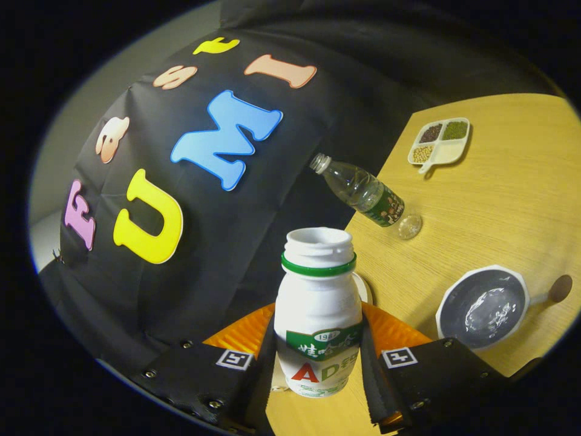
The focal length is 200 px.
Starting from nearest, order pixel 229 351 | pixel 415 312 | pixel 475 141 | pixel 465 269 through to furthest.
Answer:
pixel 229 351
pixel 465 269
pixel 415 312
pixel 475 141

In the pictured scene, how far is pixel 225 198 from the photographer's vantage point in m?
0.59

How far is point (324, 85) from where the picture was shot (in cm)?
58.7

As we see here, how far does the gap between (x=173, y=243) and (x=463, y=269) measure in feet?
2.38

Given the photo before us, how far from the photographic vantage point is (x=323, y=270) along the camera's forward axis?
89mm

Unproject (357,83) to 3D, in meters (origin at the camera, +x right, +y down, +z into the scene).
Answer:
(0.240, -0.642, 0.597)

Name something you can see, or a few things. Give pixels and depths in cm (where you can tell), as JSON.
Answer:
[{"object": "white bottle", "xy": [318, 309], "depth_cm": 9.0}, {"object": "white cup", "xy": [365, 290], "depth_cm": 29.6}, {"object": "divided tray", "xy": [440, 142], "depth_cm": 33.3}, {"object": "clear bottle", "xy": [367, 195]}, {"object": "round dish", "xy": [482, 307]}, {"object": "table", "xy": [509, 200]}]

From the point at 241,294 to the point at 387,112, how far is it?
0.96 metres

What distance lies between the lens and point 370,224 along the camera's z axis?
0.44 m

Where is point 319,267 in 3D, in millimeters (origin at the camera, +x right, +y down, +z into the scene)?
(13, 27, 89)

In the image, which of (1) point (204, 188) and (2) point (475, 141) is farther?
(1) point (204, 188)

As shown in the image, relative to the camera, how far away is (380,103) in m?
0.62

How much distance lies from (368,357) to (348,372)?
0.07 metres

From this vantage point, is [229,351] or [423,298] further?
[423,298]

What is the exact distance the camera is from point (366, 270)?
1.174 feet

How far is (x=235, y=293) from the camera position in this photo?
0.61 metres

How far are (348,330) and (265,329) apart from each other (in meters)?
0.05

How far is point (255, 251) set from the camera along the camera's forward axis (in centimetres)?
60.8
